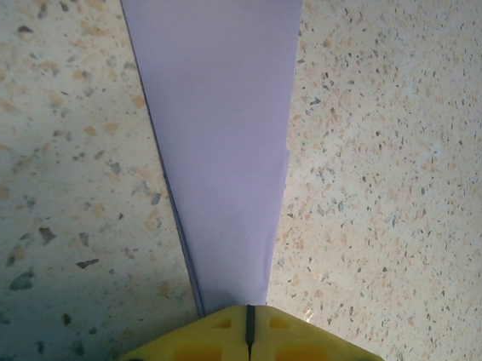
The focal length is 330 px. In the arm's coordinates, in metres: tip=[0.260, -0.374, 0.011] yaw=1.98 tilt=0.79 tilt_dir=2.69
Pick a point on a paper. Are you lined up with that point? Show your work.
Paper: pixel (215, 59)
Going straight down, the gripper lands at: (242, 321)
Offset right in the image ≈ -0.010 m
Offset up in the image ≈ 0.074 m
Image right, in the arm's axes = (cos(yaw), sin(yaw)) = (cos(1.98), sin(1.98)) = (-0.398, 0.917)
Image up, in the arm's axes = (-sin(yaw), cos(yaw)) = (-0.917, -0.398)
Move = offset right × image right + offset up × image up = -0.010 × (-0.398, 0.917) + 0.074 × (-0.917, -0.398) = (-0.064, -0.039) m
Target = tip + move = (0.260, -0.374) + (-0.064, -0.039) = (0.196, -0.413) m
Length of the move = √((-0.064)² + (-0.039)²) = 0.075 m
Lined up (within 0.02 m)? 0.075 ≥ 0.02, so no
